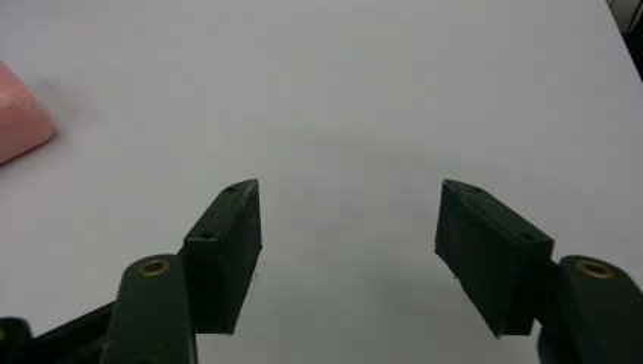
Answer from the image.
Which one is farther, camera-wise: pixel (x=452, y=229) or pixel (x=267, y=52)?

Farther: pixel (x=267, y=52)

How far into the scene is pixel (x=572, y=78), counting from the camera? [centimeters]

19.6cm from the camera.

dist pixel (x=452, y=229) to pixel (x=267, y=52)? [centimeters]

Roughly 16.5cm in a straight line.

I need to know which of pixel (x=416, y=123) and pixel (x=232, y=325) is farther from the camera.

My answer is pixel (x=416, y=123).

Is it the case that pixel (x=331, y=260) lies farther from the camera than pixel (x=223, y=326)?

Yep

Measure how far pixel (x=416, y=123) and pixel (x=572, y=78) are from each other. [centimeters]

Best guess: 11.0cm.

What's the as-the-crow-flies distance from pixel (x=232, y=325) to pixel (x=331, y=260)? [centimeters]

About 5.8cm apart.

